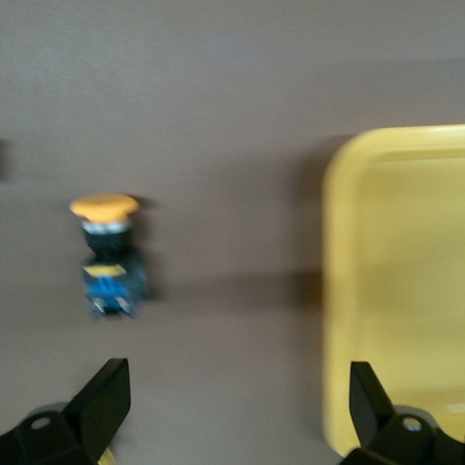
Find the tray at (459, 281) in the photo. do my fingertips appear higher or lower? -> lower
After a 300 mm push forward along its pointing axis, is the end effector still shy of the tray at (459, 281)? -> no
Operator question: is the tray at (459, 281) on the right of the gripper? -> yes
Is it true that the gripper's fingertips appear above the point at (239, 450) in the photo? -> yes
